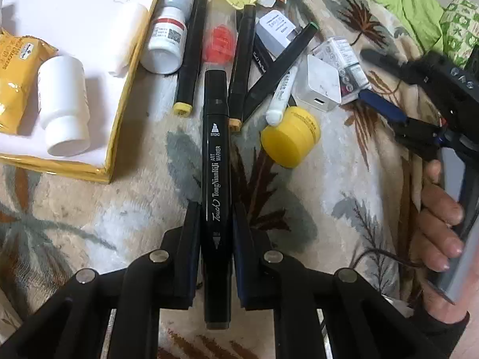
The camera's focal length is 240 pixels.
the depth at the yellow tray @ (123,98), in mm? 133 mm
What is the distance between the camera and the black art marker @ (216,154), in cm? 11.9 cm
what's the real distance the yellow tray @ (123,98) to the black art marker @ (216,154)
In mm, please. 64 mm
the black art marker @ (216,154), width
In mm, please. 13 mm
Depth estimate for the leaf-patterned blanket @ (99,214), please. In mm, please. 139 mm
